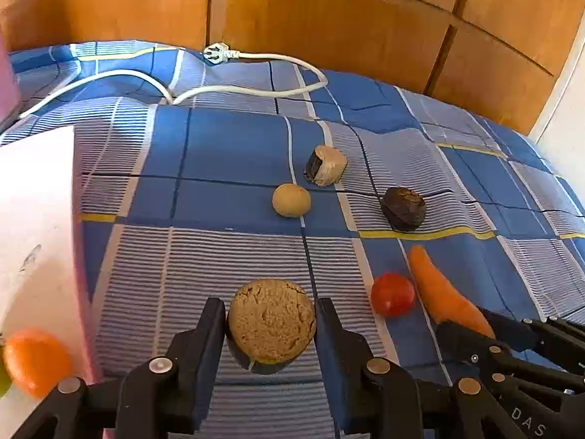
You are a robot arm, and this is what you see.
Is the small yellow fruit at (290, 199) too wide to grasp if the fingers open to 5 centimetres?
Answer: no
To get to the small yellow fruit at (290, 199), which way along the depth axis does the orange fruit at (36, 359) move, closer to the camera or farther from it?
Answer: farther
Moving the orange fruit at (36, 359) toward the carrot: is that a move to the left or to the right in this view?
Answer: right
where is the small yellow fruit at (290, 199) relative to the carrot at (445, 304) in camera left/right, up/down, forward/back terms?
Answer: left 10.0 centimetres / up 7.0 centimetres / forward 4.8 centimetres
With the orange fruit at (36, 359) as the fixed target, is the small yellow fruit at (290, 199) moved down or up in the image?
Answer: down
